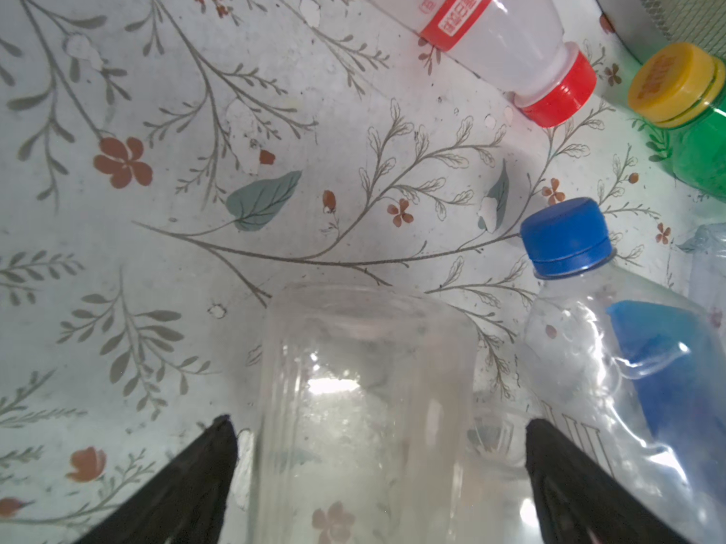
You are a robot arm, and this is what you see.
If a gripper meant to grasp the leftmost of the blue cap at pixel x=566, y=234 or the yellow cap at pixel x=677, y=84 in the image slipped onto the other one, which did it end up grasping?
the yellow cap
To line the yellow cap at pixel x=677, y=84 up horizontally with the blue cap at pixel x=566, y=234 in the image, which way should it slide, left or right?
left
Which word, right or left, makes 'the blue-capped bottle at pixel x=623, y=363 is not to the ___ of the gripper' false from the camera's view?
right
